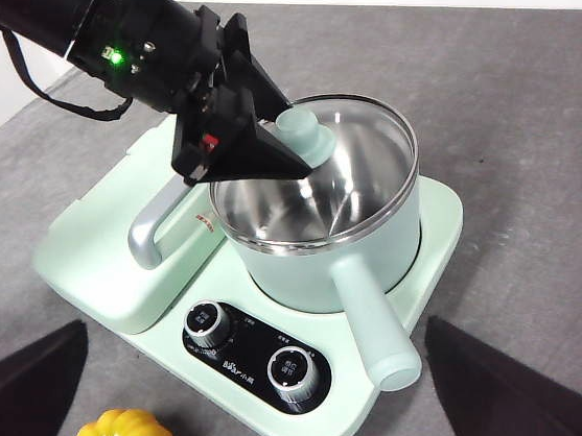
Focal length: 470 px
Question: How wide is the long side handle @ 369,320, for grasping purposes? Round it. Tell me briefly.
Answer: From the image, the width of the long side handle @ 369,320 is estimated at 3 cm.

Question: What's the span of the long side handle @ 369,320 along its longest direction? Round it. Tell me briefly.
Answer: At full length, the long side handle @ 369,320 measures close to 9 cm.

